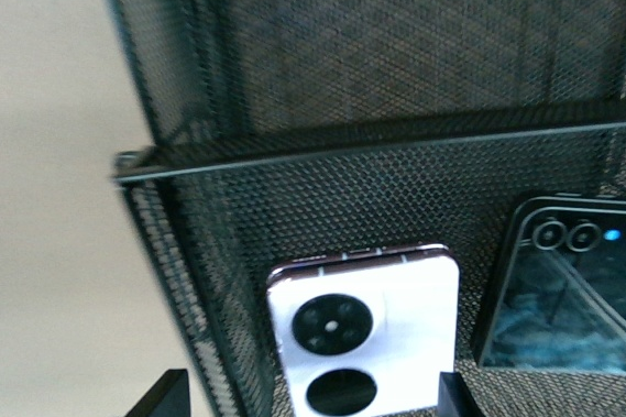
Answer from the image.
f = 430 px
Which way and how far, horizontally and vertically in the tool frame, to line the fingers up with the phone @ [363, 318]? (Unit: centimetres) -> It's 1.8 centimetres to the right and 2.2 centimetres up.
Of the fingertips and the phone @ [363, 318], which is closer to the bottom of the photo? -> The fingertips are nearer the bottom of the photo than the phone @ [363, 318].
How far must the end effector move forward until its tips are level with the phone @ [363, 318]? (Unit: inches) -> 0.4 inches more.
